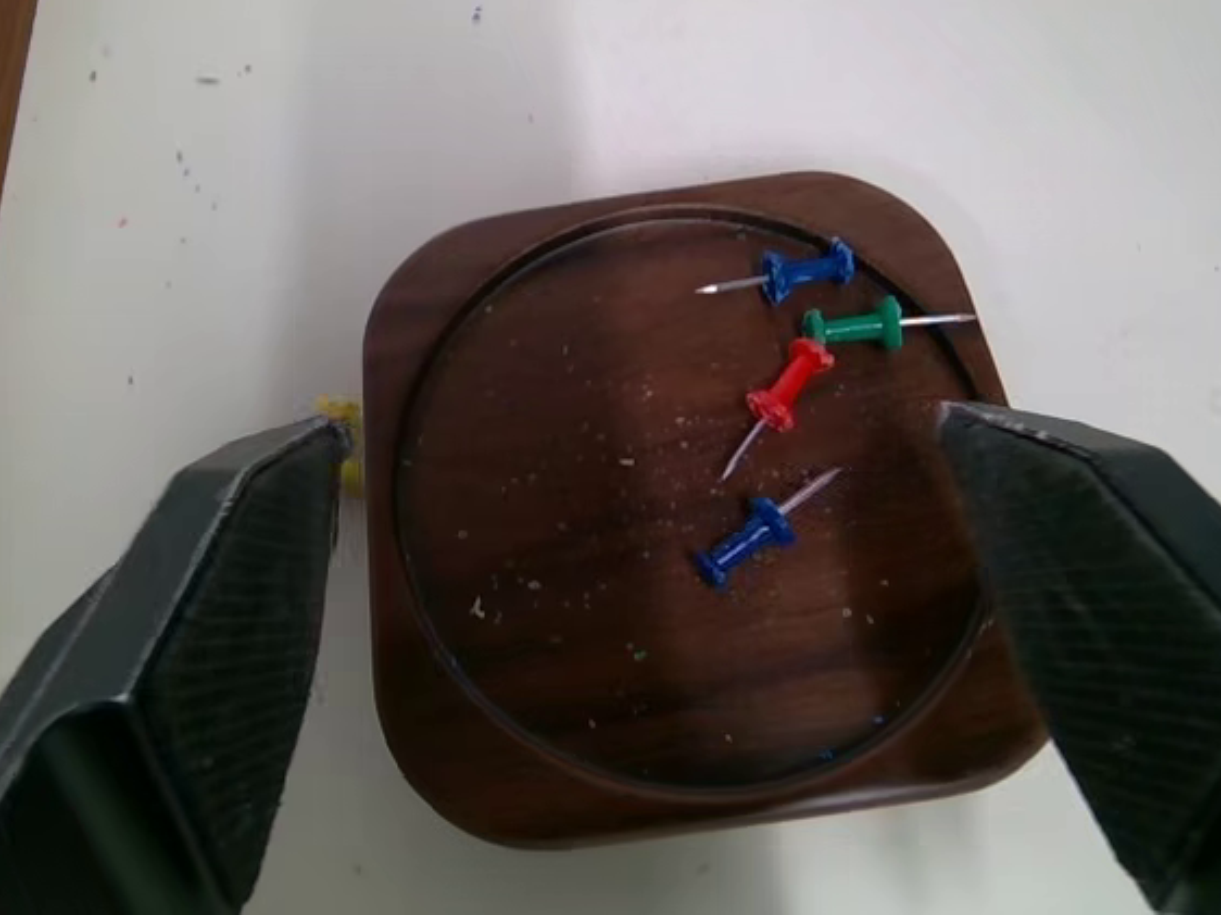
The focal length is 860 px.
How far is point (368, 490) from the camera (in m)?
0.133
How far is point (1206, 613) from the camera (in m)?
0.061
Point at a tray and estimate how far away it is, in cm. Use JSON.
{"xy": [531, 744], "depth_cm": 11.5}
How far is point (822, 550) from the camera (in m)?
0.126
